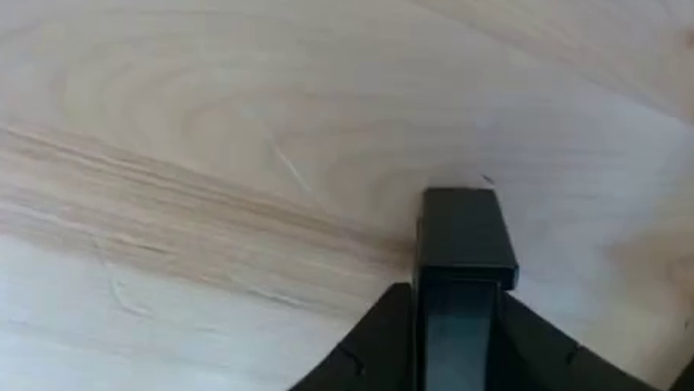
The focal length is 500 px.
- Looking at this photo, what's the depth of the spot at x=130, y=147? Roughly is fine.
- I'd estimate 10 cm.
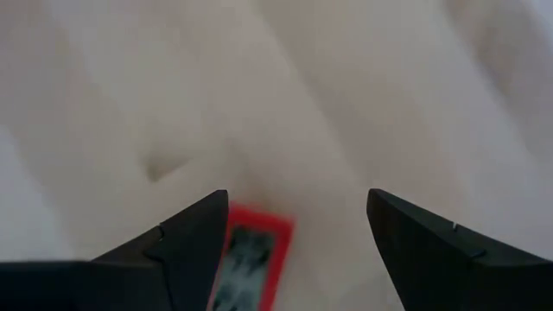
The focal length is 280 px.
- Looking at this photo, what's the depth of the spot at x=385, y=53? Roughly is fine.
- I'd estimate 15 cm.
